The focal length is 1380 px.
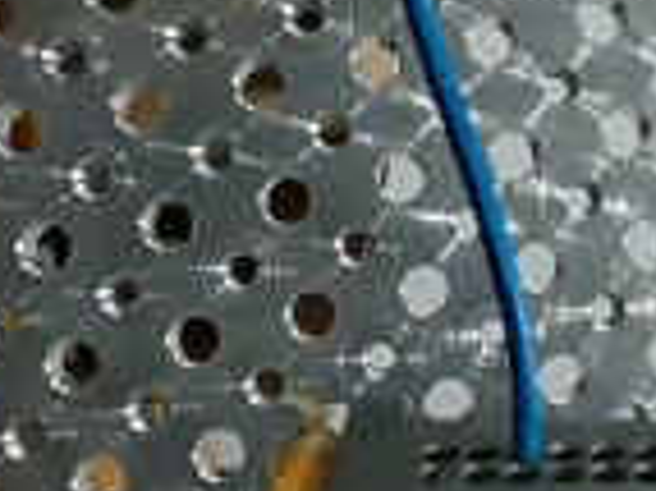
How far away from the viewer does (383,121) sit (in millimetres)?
238

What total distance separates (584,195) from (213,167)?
64mm

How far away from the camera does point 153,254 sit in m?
0.239

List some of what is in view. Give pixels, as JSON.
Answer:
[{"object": "cable", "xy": [438, 52]}]

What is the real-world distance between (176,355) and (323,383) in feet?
0.082

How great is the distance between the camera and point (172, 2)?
239 millimetres

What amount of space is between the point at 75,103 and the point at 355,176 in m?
0.047

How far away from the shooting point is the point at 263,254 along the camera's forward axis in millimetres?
239

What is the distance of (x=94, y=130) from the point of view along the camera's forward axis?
24.0cm

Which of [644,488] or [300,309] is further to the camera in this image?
[300,309]

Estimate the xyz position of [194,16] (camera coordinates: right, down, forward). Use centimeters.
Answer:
(-2.2, -3.8, 23.9)

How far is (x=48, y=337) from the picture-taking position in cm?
24.0

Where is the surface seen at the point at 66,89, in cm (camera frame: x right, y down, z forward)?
(-4.3, -2.6, 24.0)

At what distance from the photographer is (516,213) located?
0.237m

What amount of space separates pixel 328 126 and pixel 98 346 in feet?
0.175

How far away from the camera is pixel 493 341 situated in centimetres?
23.6
